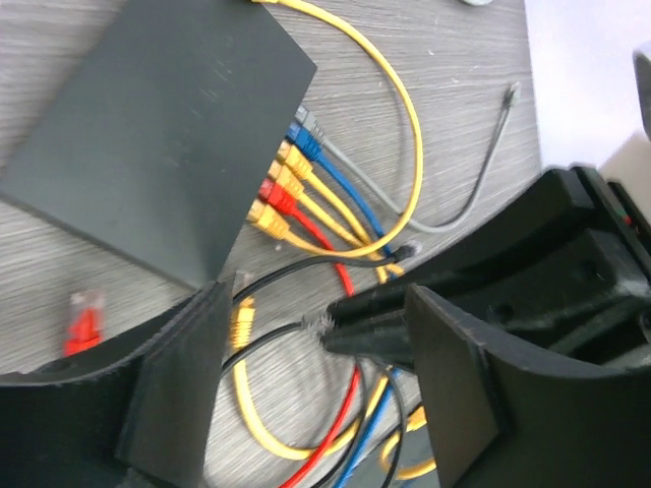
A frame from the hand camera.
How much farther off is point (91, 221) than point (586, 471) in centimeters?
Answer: 11.2
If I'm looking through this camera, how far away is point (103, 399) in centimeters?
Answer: 6.2
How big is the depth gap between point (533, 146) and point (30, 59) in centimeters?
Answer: 40.7
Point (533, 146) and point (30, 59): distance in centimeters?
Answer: 59.5
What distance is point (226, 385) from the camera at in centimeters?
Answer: 23.6
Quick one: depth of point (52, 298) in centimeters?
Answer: 17.6
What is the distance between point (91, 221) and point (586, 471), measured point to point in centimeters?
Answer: 17.8
